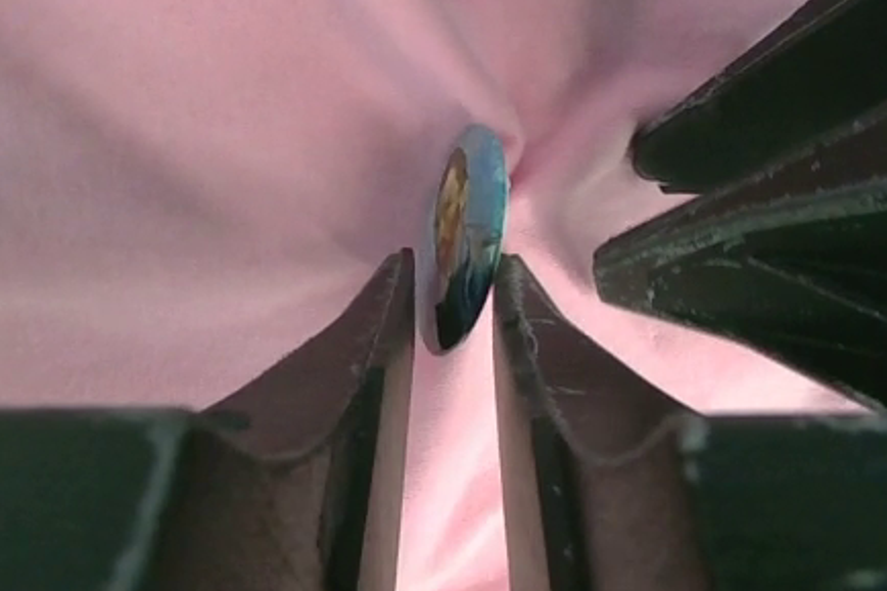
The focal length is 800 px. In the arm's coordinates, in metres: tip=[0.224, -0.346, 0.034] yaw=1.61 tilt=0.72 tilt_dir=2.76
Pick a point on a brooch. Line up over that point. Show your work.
Brooch: pixel (467, 230)
Where the gripper would land: (450, 272)
Error right in the image ≈ 0.001 m
Error up in the image ≈ 0.010 m
Image right, in the arm's axes = (cos(yaw), sin(yaw)) = (cos(1.61), sin(1.61)) = (-0.039, 0.999)
Image up, in the arm's axes = (-sin(yaw), cos(yaw)) = (-0.999, -0.039)
Move = error right * image right + error up * image up = 0.001 * (-0.039, 0.999) + 0.010 * (-0.999, -0.039) = (-0.010, 0.001) m
Target = tip + move = (0.224, -0.346) + (-0.010, 0.001) = (0.214, -0.345) m
Length of the move = sqrt((-0.010)^2 + 0.001^2) = 0.010 m
Lined up to begin with (within 0.02 m)? 0.010 < 0.02, so yes
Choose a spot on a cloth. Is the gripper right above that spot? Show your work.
Cloth: pixel (168, 29)
Where the gripper would land: (450, 272)
Error right in the image ≈ -0.046 m
Error up in the image ≈ 0.046 m
Image right, in the arm's axes = (cos(yaw), sin(yaw)) = (cos(1.61), sin(1.61)) = (-0.039, 0.999)
Image up, in the arm's axes = (-sin(yaw), cos(yaw)) = (-0.999, -0.039)
Move = error right * image right + error up * image up = -0.046 * (-0.039, 0.999) + 0.046 * (-0.999, -0.039) = (-0.044, -0.048) m
Target = tip + move = (0.224, -0.346) + (-0.044, -0.048) = (0.180, -0.394) m
Length of the move = sqrt((-0.044)^2 + (-0.048)^2) = 0.065 m
Lined up (within 0.02 m)? 0.065 >= 0.02, so no
